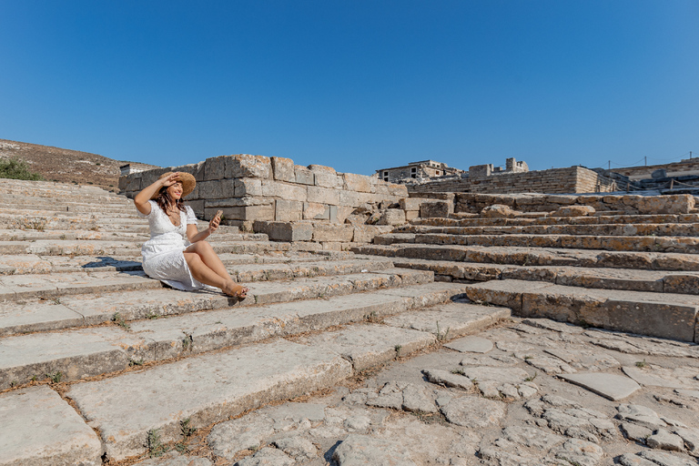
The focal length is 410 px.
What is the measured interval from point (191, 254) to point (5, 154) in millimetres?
43944

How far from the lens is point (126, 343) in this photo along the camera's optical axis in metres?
2.32

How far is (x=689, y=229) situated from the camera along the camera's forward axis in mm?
5543

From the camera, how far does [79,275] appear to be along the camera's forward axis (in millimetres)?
3762

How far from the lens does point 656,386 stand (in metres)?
2.49

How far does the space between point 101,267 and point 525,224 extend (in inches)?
266

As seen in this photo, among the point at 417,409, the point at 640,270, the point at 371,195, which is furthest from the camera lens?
the point at 371,195

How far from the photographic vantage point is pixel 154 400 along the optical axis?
6.26 feet

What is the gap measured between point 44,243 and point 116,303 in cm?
257

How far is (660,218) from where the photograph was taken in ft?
21.1

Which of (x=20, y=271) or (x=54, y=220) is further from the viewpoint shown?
(x=54, y=220)

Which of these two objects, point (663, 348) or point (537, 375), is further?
point (663, 348)

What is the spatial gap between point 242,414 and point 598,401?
1944mm

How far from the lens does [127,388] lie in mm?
2027

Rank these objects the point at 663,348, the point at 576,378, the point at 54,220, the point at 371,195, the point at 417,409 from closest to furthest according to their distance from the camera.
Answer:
the point at 417,409 < the point at 576,378 < the point at 663,348 < the point at 54,220 < the point at 371,195

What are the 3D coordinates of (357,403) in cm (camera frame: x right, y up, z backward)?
(4, -93, -221)

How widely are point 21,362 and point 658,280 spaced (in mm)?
5024

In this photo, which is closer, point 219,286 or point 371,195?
point 219,286

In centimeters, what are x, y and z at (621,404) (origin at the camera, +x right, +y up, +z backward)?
(149, -94, -223)

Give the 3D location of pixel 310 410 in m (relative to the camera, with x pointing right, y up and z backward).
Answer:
(-0.20, -0.92, -2.11)

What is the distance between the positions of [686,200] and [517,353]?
5.83 metres

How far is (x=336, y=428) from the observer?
1933 millimetres

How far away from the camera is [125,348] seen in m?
2.27
